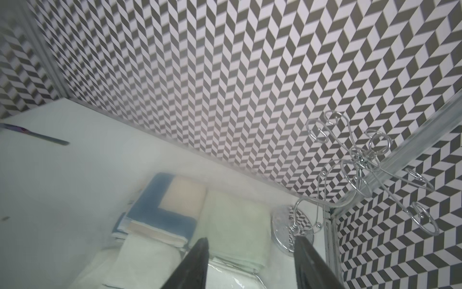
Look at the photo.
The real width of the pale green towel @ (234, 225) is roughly 21.2 centimetres.
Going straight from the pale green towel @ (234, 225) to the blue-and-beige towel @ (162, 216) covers 20.2 centimetres.
